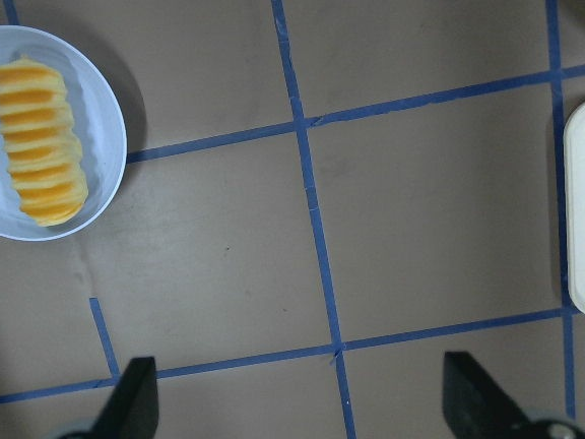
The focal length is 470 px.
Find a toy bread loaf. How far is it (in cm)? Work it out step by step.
Position in the image: (42, 144)
Opposite edges: (21, 57), (59, 222)
Size in the image = √((59 - 21)² + (222 - 57)²) = 169 px
Real size ≈ 15.3 cm
Distance from the camera = focal length × real size / size in the image = 470 × 15.3 / 169 = 42.6 cm
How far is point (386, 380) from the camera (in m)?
0.517
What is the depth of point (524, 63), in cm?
43.2
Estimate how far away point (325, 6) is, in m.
0.427
